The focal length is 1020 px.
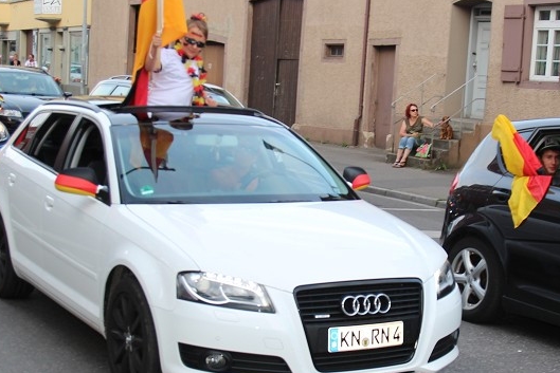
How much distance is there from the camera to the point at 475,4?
22709 millimetres

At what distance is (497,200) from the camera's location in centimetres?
756

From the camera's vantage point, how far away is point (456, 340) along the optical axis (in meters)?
5.64

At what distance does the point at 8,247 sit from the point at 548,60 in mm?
15053

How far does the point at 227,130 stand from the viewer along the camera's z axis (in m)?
6.61

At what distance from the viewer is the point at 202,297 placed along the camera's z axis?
497cm

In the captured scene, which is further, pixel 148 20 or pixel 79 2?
pixel 79 2

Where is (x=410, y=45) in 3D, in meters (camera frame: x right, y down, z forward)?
(3.08, -3.32, 24.07)

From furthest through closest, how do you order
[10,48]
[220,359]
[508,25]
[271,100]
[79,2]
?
[10,48], [79,2], [271,100], [508,25], [220,359]

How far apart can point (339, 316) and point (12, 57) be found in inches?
2297

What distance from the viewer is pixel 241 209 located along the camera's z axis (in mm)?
5857

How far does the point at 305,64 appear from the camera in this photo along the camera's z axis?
2839 centimetres

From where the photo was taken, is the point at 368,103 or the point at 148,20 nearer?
the point at 148,20

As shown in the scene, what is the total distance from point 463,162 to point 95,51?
25408 mm

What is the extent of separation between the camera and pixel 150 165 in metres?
6.18

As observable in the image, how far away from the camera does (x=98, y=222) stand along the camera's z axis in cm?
590

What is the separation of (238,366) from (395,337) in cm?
82

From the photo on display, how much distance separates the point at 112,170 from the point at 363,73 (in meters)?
20.1

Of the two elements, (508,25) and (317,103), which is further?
(317,103)

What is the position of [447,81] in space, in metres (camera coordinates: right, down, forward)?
(3.77, -2.36, 22.85)

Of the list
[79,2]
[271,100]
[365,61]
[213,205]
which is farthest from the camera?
[79,2]

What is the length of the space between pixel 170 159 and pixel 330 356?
1857 millimetres

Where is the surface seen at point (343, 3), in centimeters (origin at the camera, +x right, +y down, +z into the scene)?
(166, -477, 2671)
